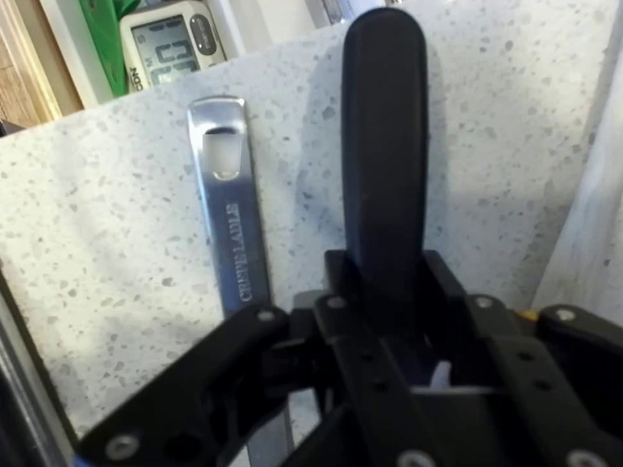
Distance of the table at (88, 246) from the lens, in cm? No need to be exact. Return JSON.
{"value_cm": 17}

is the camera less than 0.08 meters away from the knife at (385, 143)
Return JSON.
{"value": false}

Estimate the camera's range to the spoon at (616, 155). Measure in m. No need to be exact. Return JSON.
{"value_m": 0.19}

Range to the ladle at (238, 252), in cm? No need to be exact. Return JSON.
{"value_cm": 17}

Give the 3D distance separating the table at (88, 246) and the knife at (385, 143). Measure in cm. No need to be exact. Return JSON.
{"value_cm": 11}

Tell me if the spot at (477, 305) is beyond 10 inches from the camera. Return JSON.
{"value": false}

